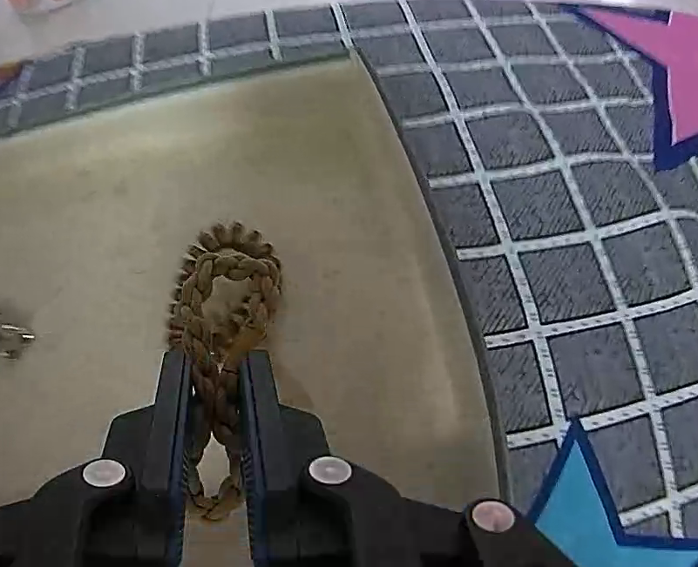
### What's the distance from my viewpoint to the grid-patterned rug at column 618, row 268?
21.6 centimetres

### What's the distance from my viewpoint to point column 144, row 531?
6.7 centimetres

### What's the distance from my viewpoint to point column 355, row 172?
24.2 centimetres

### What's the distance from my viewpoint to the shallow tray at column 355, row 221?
22.8 centimetres

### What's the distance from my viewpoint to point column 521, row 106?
26.3 centimetres

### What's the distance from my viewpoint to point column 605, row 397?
18.9 centimetres

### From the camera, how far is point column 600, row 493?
17.1 centimetres

